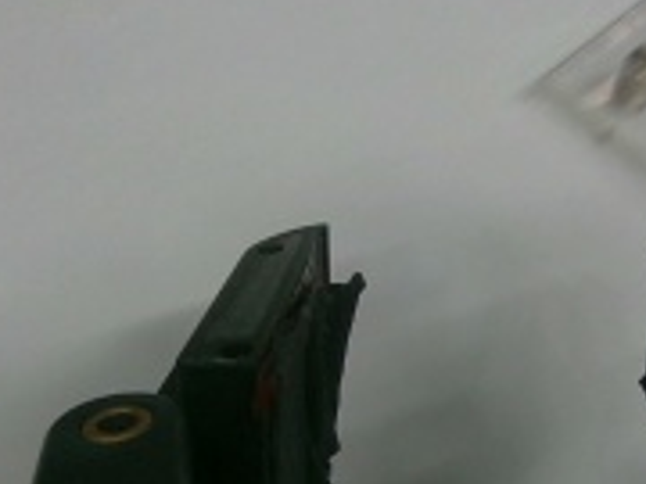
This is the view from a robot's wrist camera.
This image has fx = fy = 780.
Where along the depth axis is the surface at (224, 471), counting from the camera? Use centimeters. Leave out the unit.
7.6
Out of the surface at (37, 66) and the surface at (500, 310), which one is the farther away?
surface at (37, 66)
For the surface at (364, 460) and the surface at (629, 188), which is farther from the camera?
surface at (629, 188)
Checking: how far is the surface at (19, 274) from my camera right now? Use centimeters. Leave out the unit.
14.3
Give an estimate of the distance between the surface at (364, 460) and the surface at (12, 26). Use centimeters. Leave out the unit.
11.9
